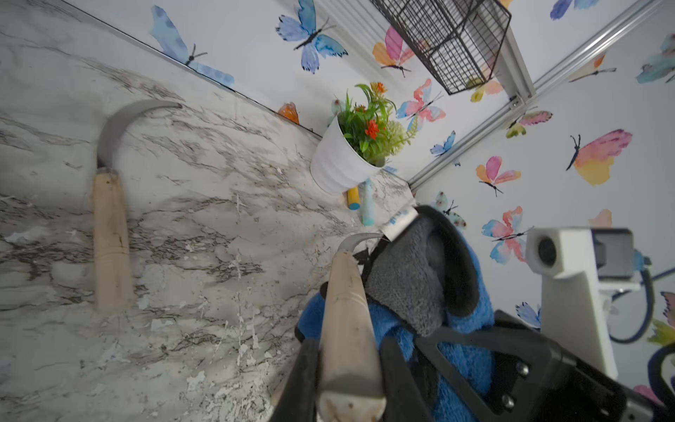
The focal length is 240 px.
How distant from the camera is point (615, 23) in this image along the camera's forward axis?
51.3cm

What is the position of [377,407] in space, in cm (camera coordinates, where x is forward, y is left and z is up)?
(6.3, -1.0, -4.8)

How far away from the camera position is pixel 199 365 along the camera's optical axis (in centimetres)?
22.6

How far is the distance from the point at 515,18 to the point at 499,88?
6.57 inches

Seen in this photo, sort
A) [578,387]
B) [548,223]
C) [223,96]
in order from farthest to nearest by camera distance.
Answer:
[548,223], [223,96], [578,387]

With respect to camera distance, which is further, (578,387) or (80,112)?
(80,112)

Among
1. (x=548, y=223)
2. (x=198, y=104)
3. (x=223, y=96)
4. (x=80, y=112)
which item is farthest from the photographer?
(x=548, y=223)

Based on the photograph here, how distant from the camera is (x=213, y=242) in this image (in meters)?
0.290

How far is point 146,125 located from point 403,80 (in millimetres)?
500

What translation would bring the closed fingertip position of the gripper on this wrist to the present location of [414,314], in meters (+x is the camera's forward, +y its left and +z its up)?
(0.049, -0.045, -0.006)

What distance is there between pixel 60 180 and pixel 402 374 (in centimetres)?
33.5

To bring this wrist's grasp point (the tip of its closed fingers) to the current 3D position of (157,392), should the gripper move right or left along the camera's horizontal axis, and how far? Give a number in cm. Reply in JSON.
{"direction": "left", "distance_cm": 15.5}

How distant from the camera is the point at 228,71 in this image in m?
0.454

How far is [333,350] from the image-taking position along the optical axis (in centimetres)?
7.5

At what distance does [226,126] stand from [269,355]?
0.334 m

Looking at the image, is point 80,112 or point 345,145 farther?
point 345,145

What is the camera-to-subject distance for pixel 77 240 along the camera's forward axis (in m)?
0.213

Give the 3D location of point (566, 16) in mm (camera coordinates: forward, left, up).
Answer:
(493, -468, 388)

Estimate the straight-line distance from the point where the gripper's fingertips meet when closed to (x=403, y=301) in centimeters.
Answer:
6.4

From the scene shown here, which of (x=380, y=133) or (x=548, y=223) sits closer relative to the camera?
(x=380, y=133)

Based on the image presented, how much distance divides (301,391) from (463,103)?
739 millimetres

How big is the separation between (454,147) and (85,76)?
82.2 cm

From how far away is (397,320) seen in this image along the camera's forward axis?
150 mm

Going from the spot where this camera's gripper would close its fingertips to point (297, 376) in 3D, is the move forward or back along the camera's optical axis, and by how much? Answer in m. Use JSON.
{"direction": "back", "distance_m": 0.030}

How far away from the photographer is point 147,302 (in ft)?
0.735

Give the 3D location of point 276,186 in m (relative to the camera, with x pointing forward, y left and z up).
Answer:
(0.403, 0.110, 0.045)

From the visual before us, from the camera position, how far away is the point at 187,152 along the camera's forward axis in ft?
1.070
